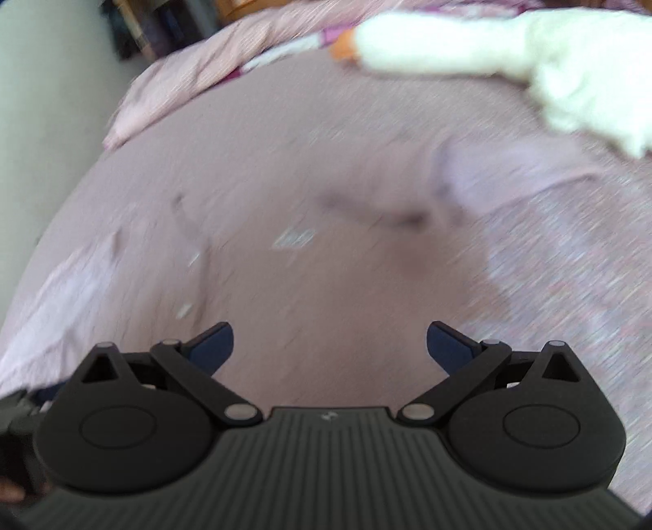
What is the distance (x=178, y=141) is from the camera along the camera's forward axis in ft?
1.79

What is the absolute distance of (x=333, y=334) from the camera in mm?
189

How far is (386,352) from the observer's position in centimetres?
17.2

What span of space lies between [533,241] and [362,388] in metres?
0.16

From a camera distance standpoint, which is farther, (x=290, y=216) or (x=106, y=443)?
(x=290, y=216)

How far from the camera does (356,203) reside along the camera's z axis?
26.0 cm

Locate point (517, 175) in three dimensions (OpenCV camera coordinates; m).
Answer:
(0.166, -0.071, 0.229)

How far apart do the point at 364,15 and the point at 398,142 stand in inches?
29.41

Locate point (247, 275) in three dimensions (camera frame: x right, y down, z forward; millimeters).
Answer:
(-69, 17, 242)

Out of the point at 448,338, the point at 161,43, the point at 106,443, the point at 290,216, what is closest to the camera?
the point at 106,443

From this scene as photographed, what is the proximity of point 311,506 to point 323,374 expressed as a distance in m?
0.14

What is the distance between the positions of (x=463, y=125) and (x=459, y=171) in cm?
8.7

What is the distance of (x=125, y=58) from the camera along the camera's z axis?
1981mm

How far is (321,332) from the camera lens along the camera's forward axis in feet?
0.63

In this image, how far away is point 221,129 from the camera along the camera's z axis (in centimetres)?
49.6

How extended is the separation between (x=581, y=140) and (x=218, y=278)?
0.40 metres

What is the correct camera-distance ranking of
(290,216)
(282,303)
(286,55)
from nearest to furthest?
(282,303)
(290,216)
(286,55)

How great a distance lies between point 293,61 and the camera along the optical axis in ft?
2.33

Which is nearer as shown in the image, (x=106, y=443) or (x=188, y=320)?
(x=106, y=443)

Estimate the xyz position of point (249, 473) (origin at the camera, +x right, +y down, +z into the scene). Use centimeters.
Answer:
(-1.4, 3.6, 3.9)

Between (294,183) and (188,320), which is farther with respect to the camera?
(294,183)

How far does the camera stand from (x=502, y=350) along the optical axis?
7.8cm

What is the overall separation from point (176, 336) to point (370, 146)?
0.27 m
